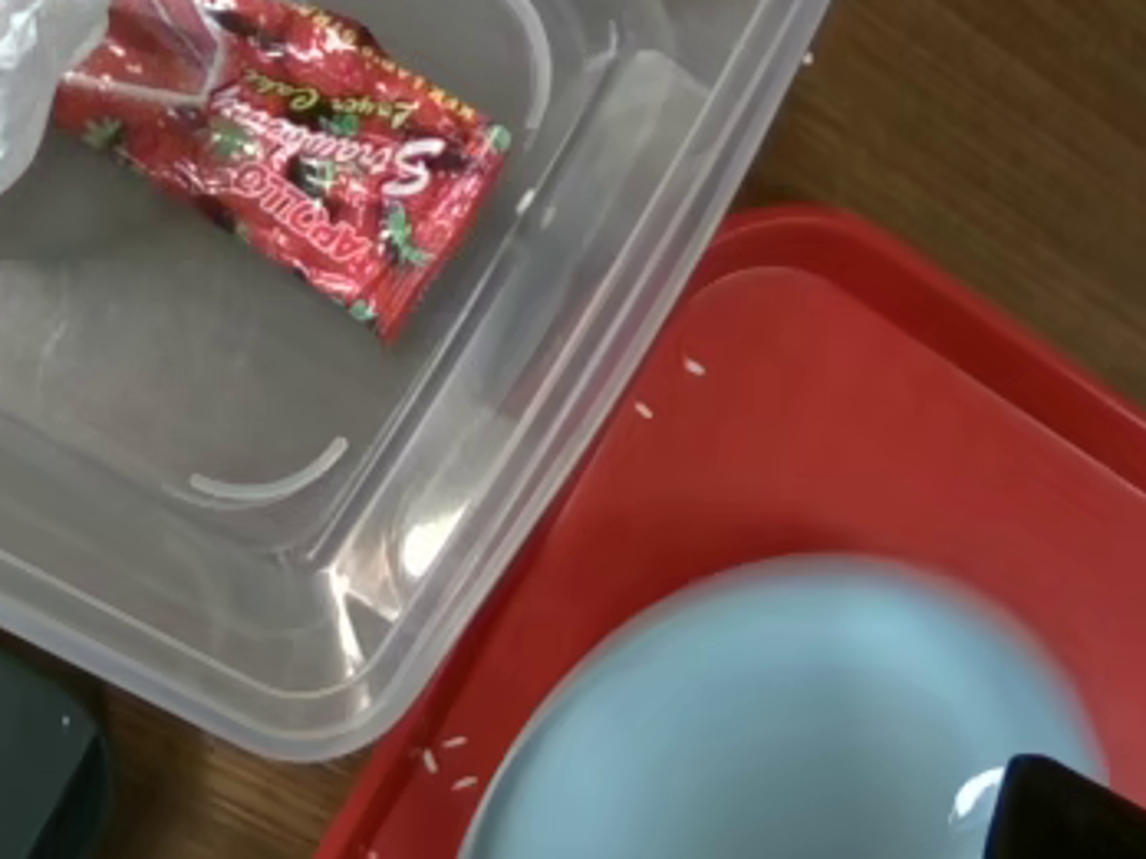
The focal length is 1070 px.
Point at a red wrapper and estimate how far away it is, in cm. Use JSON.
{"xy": [238, 90], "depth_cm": 23.3}
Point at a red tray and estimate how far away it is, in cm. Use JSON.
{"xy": [854, 416], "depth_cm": 28.9}
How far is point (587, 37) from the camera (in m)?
0.265
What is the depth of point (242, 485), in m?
0.259
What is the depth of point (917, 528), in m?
0.294
